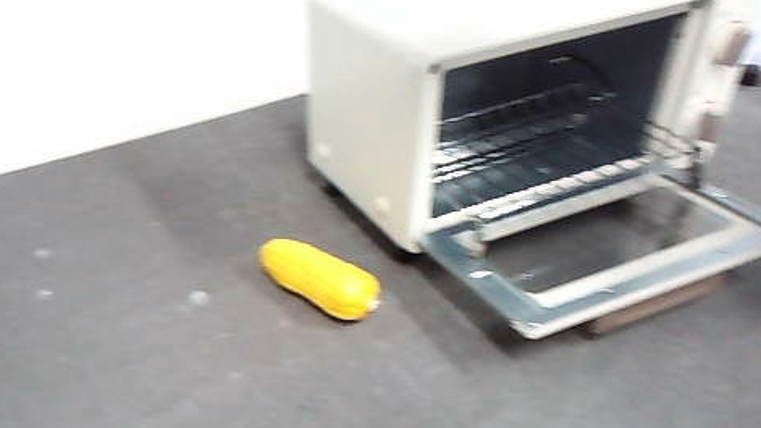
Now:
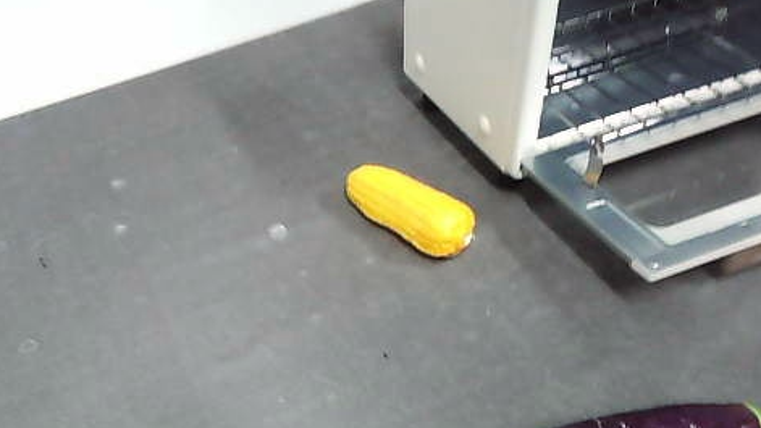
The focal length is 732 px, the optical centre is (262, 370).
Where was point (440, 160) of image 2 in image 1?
[345, 237]
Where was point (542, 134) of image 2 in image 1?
[434, 215]
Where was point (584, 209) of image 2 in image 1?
[472, 278]
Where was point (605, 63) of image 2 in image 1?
[484, 157]
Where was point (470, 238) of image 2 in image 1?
[375, 303]
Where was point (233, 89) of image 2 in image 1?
[154, 171]
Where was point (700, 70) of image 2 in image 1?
[565, 163]
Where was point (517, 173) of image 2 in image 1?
[414, 248]
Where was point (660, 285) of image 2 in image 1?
[540, 343]
